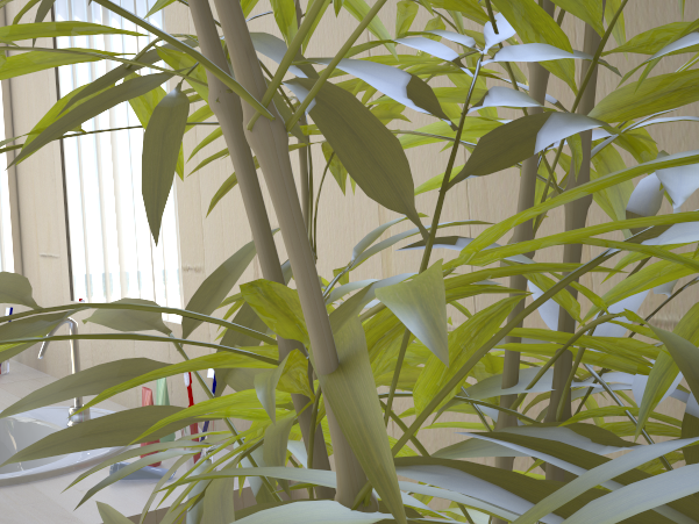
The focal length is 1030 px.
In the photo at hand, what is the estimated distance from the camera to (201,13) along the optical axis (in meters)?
0.37

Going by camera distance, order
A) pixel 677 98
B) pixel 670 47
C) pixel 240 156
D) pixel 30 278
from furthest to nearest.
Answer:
1. pixel 30 278
2. pixel 677 98
3. pixel 240 156
4. pixel 670 47

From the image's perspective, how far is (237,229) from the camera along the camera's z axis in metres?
1.73

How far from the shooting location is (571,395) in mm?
487

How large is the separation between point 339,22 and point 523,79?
2.33 ft

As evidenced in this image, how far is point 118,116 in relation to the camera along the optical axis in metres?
2.14

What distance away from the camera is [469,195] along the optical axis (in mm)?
1226

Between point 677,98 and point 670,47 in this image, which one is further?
point 677,98

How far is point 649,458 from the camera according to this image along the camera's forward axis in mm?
257

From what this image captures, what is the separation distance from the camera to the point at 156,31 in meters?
0.24

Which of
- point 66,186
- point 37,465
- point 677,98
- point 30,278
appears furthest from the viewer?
point 30,278

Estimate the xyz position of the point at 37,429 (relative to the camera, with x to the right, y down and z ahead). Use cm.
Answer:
(-63, 34, 212)

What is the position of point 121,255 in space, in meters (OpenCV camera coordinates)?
(-0.49, -0.02, 2.19)

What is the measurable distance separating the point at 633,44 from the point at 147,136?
20cm

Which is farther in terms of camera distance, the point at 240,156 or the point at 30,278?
the point at 30,278

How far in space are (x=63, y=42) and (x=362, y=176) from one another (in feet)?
7.35

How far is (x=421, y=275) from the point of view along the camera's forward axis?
0.75 ft

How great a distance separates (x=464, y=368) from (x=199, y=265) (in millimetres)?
1621

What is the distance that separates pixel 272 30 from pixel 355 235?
1.21ft

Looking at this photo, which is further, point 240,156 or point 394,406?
point 394,406

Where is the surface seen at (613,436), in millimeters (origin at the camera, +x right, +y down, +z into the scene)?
(107, 70, 426)

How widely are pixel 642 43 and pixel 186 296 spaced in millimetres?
1588

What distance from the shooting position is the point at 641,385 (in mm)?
450
